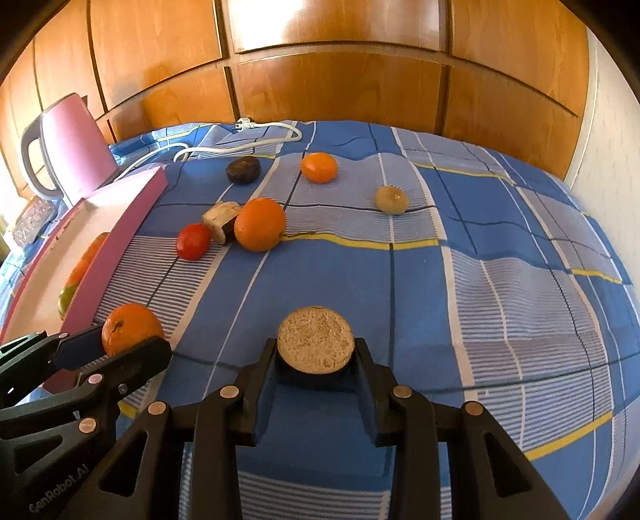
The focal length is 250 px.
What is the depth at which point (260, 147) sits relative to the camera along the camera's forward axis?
0.963 feet

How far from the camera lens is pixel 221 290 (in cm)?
15.7

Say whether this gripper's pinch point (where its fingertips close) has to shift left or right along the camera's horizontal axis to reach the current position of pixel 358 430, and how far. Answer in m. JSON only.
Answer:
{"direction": "right", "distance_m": 0.019}

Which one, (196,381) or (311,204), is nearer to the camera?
(196,381)

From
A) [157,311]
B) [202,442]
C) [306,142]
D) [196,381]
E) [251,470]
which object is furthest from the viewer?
[306,142]

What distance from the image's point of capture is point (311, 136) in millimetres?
327

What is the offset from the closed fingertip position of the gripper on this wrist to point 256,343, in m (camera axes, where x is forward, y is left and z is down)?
(0.001, 0.034, -0.001)

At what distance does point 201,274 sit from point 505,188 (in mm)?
349

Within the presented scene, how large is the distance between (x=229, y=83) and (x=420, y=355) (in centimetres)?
51.1

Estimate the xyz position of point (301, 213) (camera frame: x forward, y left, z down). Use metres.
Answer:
(0.208, 0.012, -0.057)

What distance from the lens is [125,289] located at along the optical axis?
16.0 centimetres

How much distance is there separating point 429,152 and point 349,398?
0.330m

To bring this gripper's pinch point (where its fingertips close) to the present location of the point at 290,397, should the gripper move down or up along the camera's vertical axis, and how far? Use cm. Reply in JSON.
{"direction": "down", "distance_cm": 2.1}

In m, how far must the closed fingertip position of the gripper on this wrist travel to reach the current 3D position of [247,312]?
0.047

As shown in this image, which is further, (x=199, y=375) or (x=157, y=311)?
(x=157, y=311)

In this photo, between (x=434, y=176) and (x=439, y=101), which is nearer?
(x=434, y=176)

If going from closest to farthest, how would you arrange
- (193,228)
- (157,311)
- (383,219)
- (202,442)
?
1. (202,442)
2. (157,311)
3. (193,228)
4. (383,219)

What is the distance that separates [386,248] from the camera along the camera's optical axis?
174mm

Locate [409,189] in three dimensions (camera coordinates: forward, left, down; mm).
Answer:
(217, -92, -88)

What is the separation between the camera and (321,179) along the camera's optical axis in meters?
0.232

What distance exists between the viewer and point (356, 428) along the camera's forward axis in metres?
0.097

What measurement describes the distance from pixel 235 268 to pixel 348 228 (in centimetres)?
9.2

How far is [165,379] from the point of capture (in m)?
0.113

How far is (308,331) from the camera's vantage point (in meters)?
0.106

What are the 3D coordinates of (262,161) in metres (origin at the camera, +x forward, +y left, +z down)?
(0.279, 0.066, -0.148)

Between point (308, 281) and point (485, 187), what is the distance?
24.7 cm

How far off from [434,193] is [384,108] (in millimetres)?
247
